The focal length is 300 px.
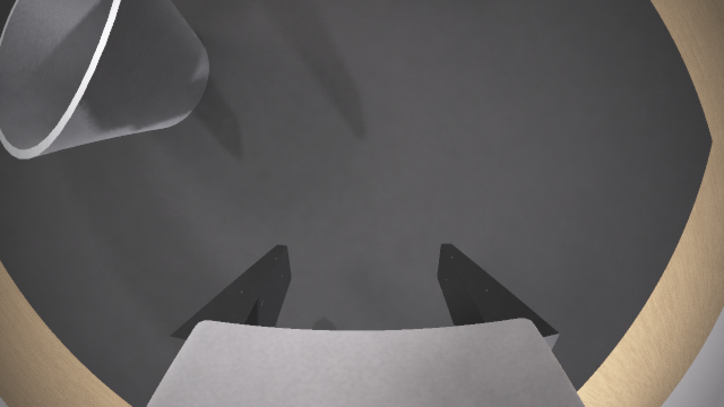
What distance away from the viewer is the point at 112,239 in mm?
142

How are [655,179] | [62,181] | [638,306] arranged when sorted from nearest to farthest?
[62,181], [655,179], [638,306]

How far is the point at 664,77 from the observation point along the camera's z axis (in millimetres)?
152

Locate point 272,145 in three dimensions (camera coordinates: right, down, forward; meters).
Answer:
(-0.045, -0.029, 0.142)

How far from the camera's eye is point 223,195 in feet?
0.47

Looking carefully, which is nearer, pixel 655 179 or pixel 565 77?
pixel 565 77

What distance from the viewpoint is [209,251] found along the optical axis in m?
0.15

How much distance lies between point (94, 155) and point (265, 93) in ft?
0.41

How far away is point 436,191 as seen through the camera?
153 millimetres

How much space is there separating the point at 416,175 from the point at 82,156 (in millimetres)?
214

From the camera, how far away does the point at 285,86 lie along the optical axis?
137 mm

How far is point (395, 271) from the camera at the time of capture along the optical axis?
0.16 m

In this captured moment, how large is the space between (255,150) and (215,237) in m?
0.05

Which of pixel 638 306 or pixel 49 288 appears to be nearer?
pixel 49 288

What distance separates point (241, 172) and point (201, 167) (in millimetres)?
23

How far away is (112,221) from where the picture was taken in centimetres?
14.0

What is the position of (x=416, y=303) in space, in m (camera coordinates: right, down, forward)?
(0.032, 0.058, 0.163)
